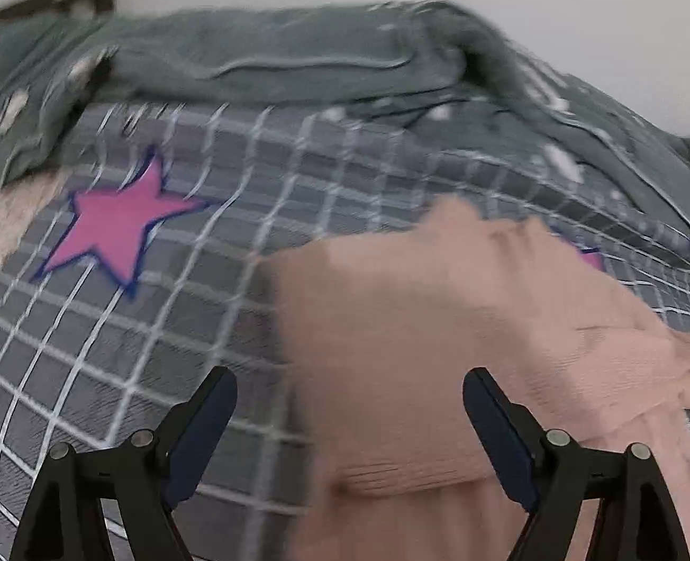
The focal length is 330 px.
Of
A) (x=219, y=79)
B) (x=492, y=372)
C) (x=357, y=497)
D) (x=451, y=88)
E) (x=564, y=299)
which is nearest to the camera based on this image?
(x=357, y=497)

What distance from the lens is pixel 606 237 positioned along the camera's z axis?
314 mm

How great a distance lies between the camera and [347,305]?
19.8cm

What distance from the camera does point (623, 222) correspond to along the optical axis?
28.5 centimetres

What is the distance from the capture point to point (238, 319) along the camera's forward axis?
19.5cm

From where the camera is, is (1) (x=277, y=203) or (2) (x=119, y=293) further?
(1) (x=277, y=203)

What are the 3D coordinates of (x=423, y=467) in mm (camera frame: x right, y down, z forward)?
(36, 87, 131)

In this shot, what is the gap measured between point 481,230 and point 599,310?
0.464 feet

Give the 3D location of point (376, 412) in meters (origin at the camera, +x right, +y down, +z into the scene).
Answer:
(0.016, 0.066, 0.154)

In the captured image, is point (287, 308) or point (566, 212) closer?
point (287, 308)

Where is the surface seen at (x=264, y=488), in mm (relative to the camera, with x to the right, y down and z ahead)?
(-39, 100, 130)

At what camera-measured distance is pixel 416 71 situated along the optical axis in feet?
0.95

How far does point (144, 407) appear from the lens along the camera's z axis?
142 millimetres

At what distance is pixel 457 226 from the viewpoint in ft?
0.84

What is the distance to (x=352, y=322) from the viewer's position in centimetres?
19.0

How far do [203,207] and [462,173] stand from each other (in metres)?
0.24

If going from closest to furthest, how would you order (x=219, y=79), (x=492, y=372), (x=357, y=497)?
1. (x=357, y=497)
2. (x=492, y=372)
3. (x=219, y=79)

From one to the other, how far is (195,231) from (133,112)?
16.1cm

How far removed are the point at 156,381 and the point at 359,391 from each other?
113 millimetres

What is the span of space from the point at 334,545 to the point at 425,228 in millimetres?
235

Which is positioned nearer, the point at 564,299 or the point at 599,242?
the point at 564,299

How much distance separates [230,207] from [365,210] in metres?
0.12

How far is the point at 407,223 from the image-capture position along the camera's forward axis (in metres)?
0.28
